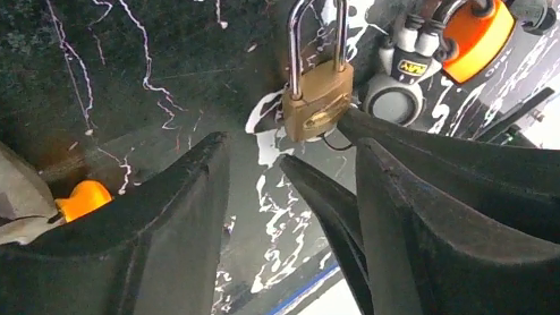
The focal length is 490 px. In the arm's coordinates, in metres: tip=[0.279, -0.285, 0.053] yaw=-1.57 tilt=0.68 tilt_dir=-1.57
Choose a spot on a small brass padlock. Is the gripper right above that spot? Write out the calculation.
Small brass padlock: pixel (322, 86)
Spot straight below the gripper: (234, 85)
Offset right in the image ≈ 0.033 m
Offset up in the image ≈ -0.019 m
Image right, in the arm's axes = (cos(yaw), sin(yaw)) = (cos(-1.57), sin(-1.57)) = (0.001, -1.000)
Image up, in the arm's axes = (-sin(yaw), cos(yaw)) = (1.000, 0.001)
Move = offset right × image right + offset up × image up = 0.033 × (0.001, -1.000) + (-0.019) × (1.000, 0.001) = (-0.019, -0.033) m
Target = tip + move = (0.279, -0.285) + (-0.019, -0.033) = (0.260, -0.318) m
Distance to move = √((-0.019)² + (-0.033)²) = 0.038 m
Lined up (within 0.02 m)? 0.038 ≥ 0.02, so no
